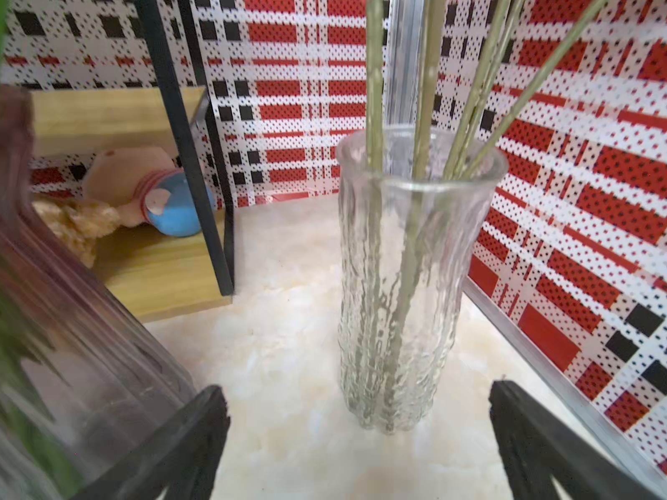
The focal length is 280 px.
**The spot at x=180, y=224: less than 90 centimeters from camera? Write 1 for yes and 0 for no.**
1

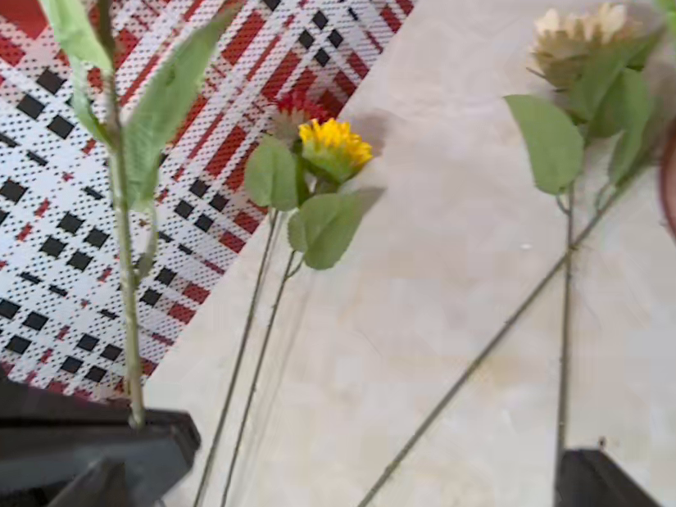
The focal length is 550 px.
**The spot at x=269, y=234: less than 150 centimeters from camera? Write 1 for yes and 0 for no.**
1

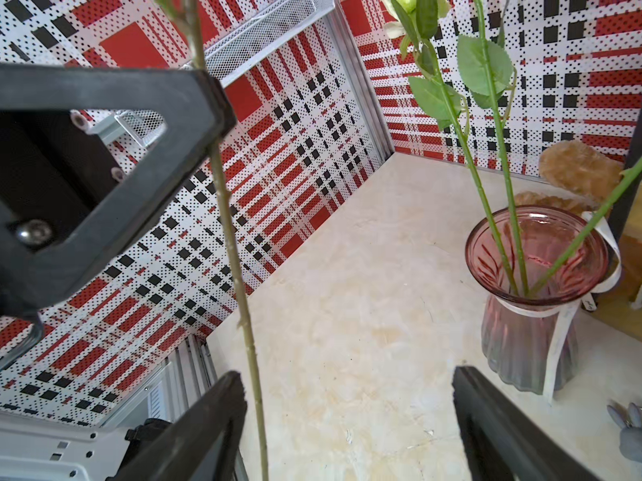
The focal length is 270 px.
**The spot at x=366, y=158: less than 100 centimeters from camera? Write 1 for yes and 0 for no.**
1

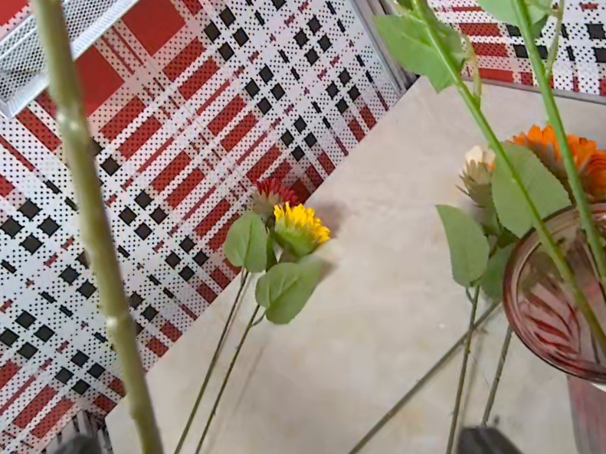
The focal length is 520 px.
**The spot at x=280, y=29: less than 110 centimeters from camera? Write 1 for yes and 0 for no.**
1

